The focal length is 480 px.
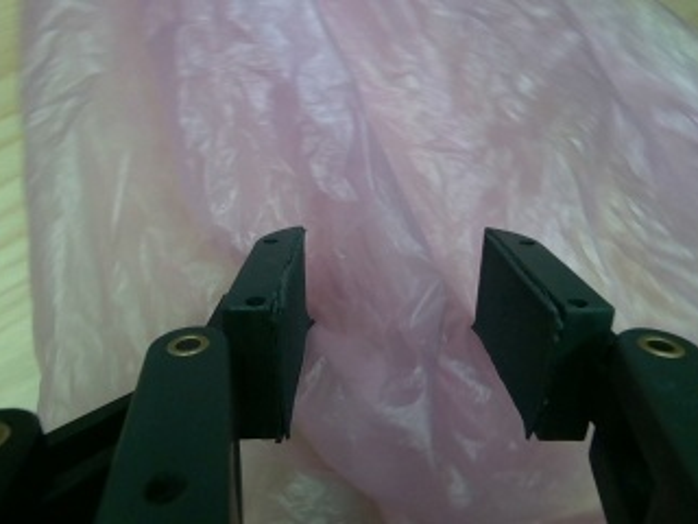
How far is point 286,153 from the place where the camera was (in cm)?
11.9

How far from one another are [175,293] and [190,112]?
0.053 m

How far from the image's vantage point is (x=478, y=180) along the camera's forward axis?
0.395 ft

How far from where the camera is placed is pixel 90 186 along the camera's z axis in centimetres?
10.9

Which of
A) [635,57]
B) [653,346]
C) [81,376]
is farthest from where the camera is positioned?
[635,57]

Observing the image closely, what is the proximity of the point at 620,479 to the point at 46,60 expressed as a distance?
0.164 metres

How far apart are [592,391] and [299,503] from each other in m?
0.054

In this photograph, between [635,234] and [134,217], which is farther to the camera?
[635,234]

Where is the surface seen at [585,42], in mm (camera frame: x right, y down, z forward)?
(84, -78, 166)

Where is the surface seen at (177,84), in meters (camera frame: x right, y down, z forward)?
(-0.047, -0.049, 0.131)

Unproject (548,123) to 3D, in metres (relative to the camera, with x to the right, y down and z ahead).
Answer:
(0.062, -0.043, 0.147)

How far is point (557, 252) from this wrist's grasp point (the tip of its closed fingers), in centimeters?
4.8

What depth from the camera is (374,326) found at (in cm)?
9.9

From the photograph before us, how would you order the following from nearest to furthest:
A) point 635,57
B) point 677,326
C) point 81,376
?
point 81,376 < point 677,326 < point 635,57

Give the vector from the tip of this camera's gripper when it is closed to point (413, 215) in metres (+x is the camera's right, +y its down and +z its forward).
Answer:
(0.004, -0.019, 0.001)

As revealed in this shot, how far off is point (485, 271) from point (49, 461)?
8.1cm

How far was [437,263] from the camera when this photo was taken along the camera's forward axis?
10.5 centimetres

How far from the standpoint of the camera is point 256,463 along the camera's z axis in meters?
0.088

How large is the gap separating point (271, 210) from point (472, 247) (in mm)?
47

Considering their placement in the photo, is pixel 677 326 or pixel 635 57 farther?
pixel 635 57

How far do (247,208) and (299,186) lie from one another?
0.045 ft

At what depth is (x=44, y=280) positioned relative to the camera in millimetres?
101

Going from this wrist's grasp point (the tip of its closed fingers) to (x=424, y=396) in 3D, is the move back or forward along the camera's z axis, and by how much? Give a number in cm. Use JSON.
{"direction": "back", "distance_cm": 2.1}

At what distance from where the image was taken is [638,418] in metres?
0.061

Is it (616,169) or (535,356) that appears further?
(616,169)

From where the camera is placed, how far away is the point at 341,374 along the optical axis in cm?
9.4

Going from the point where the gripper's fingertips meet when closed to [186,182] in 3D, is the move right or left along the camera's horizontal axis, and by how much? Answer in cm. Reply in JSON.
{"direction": "left", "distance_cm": 4.9}
